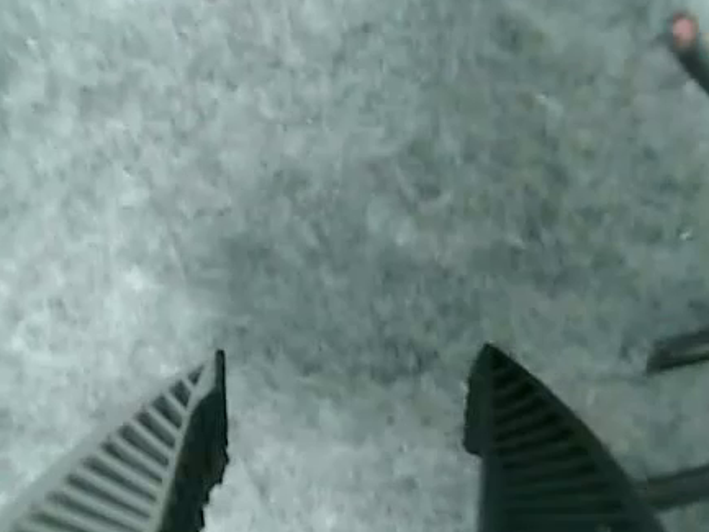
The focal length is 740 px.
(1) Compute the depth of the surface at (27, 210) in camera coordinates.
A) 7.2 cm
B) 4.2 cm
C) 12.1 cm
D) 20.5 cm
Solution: C) 12.1 cm
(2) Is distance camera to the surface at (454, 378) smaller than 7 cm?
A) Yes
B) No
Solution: B) No
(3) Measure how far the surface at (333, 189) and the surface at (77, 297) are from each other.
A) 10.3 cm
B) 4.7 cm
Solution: B) 4.7 cm
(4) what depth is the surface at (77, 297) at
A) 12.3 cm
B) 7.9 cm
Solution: A) 12.3 cm
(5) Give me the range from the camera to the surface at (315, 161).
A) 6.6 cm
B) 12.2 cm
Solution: B) 12.2 cm
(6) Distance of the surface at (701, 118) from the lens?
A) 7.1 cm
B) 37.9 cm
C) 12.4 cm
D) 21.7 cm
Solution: C) 12.4 cm
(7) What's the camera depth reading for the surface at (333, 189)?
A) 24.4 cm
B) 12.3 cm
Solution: B) 12.3 cm
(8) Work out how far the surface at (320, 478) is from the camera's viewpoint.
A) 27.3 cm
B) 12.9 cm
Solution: B) 12.9 cm
